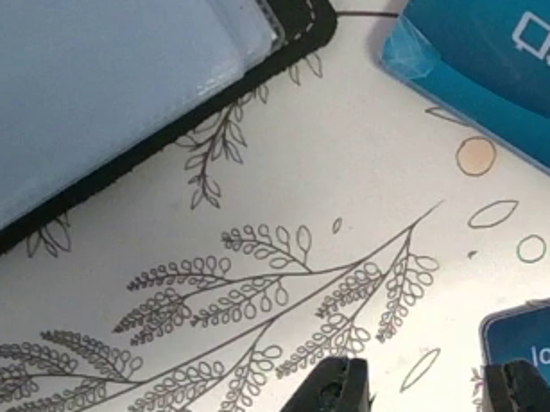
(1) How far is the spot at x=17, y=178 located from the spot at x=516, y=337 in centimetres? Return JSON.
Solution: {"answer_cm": 9.8}
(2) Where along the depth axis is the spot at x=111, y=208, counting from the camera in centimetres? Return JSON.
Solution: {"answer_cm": 14.6}
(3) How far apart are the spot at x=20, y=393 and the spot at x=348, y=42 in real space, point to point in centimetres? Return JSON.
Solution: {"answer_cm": 8.5}
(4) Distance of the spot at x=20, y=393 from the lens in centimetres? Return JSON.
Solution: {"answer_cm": 14.7}
